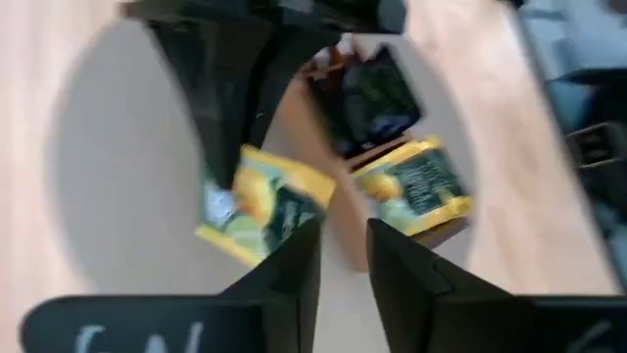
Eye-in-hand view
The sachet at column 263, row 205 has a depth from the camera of 6 inches.
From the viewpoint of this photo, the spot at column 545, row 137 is 16 inches away.
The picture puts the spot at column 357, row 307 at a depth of 10 inches.
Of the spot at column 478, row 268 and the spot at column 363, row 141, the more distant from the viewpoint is the spot at column 478, row 268.
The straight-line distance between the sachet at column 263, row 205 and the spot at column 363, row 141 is 5 inches.
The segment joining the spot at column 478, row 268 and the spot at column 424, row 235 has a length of 4 inches.
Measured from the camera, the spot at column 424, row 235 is 9 inches away.
